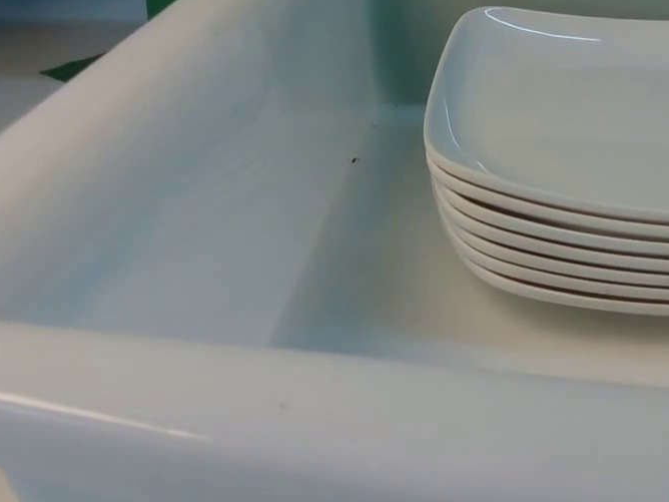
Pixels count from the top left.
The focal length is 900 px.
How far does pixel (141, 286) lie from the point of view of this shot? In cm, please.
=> About 29.7cm
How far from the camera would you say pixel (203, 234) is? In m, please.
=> About 0.345m
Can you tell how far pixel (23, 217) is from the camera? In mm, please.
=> About 240mm
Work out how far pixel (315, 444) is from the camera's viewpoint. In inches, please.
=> About 6.1in
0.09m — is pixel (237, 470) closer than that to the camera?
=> No
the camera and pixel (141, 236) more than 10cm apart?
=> Yes
